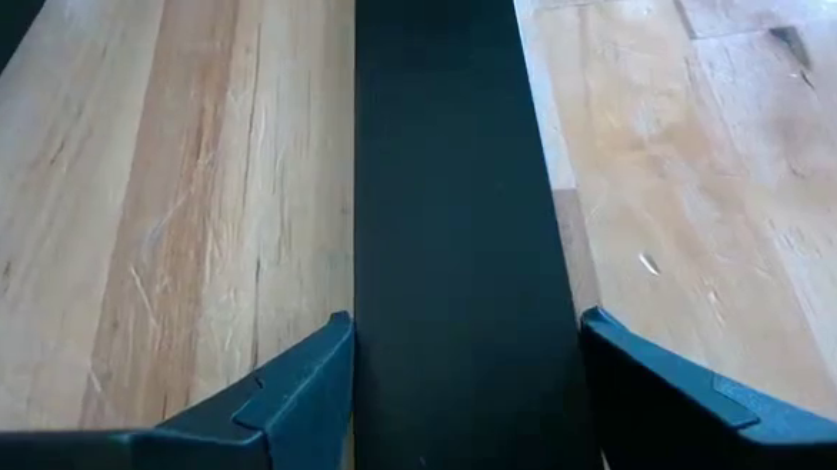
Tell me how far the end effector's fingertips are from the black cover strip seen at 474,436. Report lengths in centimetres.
About 3.0 cm.

